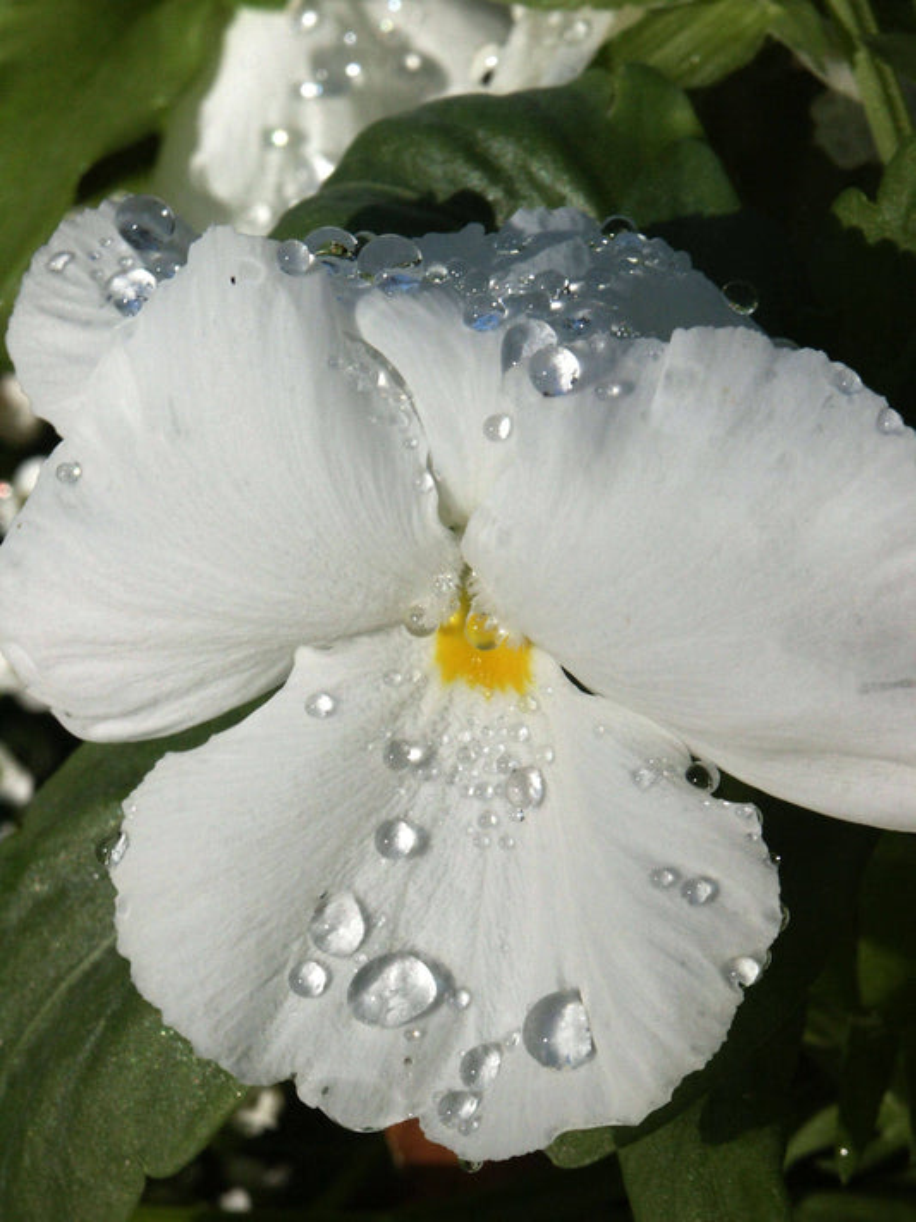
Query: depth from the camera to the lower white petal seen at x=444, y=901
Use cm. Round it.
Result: 10 cm
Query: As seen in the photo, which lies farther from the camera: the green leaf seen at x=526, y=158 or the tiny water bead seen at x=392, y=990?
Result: the green leaf
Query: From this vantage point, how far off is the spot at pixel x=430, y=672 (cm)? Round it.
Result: 11 cm
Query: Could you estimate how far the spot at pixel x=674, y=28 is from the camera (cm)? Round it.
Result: 14 cm
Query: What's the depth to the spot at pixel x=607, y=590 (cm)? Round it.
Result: 10 cm
